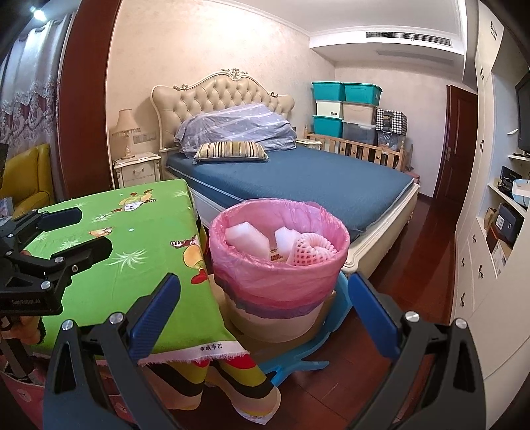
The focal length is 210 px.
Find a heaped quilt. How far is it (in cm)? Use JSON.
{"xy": [235, 127], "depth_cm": 180.0}
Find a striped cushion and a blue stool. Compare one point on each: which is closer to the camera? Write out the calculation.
Striped cushion: pixel (231, 150), depth ≈ 141.5 cm
Blue stool: pixel (341, 297), depth ≈ 45.7 cm
Comparison: 45.7 < 141.5
Closer: blue stool
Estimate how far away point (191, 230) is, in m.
0.361
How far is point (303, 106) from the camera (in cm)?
305.8
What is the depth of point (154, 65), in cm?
147.0
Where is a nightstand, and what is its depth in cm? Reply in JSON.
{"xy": [137, 170], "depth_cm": 154.3}
